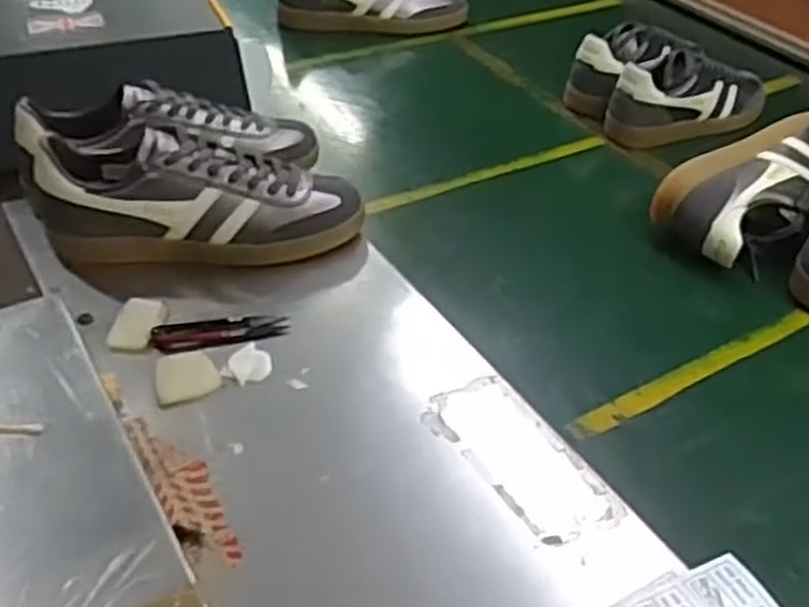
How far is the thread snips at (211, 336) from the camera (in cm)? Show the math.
Opposite edges: (149, 340), (289, 325)
Actual span ≈ 11.1 cm
Apparent span = sqrt((289 - 149)^2 + (340 - 325)^2) = 141 px
Focal length ≈ 860 px
Distance from the camera = focal length * actual span / apparent span = 860 * 11.1 / 141 = 67.7 cm
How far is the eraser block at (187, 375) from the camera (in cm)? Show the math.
Opposite edges: (154, 386), (218, 370)
Actual span ≈ 5.0 cm
Apparent span = sqrt((218 - 154)^2 + (386 - 370)^2) = 66 px
Distance from the camera = focal length * actual span / apparent span = 860 * 5.0 / 66 = 65.2 cm
